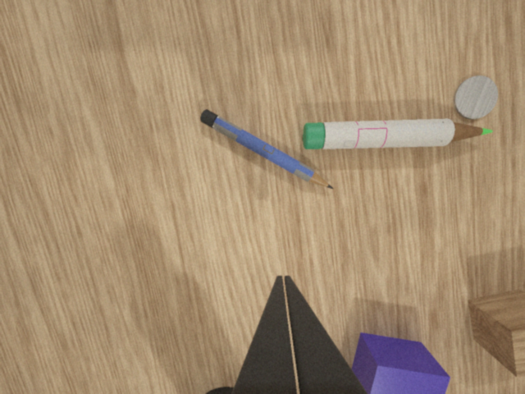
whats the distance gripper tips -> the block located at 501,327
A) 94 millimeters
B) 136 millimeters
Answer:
B
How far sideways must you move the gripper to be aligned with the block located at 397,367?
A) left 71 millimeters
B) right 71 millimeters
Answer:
B
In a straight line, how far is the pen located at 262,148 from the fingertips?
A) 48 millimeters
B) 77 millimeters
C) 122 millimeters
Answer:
B
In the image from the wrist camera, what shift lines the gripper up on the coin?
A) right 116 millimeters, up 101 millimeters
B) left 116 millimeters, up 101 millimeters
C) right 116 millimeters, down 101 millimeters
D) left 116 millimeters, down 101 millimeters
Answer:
A
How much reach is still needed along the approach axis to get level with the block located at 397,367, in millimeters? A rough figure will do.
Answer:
9 millimeters.
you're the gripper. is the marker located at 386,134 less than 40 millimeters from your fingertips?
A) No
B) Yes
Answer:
A
